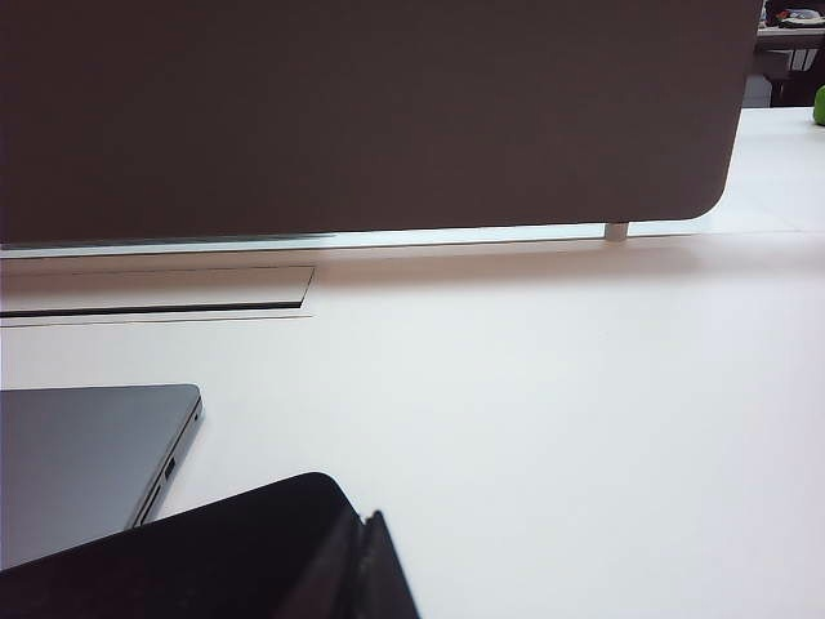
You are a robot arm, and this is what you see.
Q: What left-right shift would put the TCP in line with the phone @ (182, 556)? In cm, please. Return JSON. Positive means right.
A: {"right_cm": -9.6}
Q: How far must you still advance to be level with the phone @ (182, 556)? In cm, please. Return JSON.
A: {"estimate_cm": 9.8}
